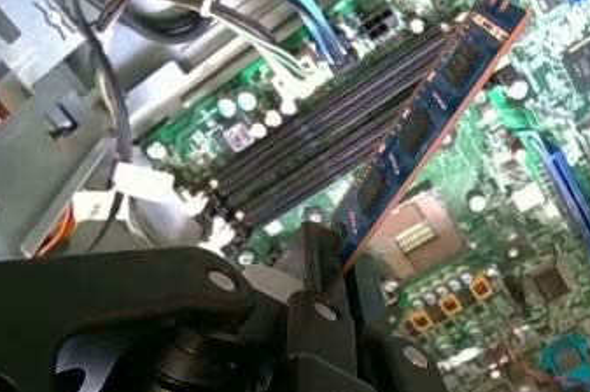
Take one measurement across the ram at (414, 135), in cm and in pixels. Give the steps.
True span ~ 5.8 cm
Edges: (341, 241), (507, 2)
Span in pixels = sqrt((507 - 341)**2 + (241 - 2)**2) = 291 px
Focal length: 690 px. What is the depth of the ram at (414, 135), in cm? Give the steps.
Distance = focal length * true span / span in pixels = 690 * 5.8 / 291 = 13.8 cm
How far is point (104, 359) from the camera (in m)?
0.10
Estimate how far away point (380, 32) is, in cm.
29.5
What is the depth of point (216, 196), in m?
0.34
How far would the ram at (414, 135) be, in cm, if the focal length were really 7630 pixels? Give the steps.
Distance = focal length * true span / span in pixels = 7630 * 5.8 / 291 = 152.1 cm
